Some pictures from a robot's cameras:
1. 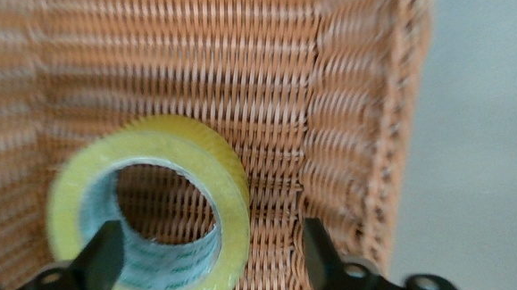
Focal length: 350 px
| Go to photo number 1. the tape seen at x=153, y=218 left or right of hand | left |
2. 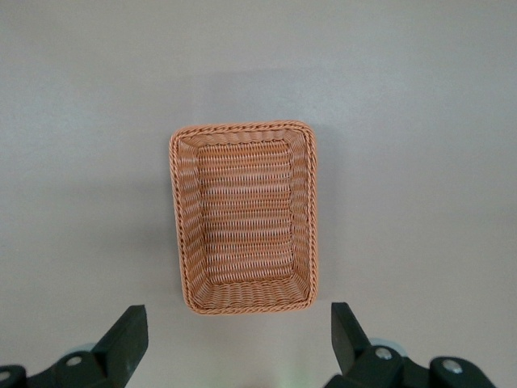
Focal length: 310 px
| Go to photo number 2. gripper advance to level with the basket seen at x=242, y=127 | 14.5in |
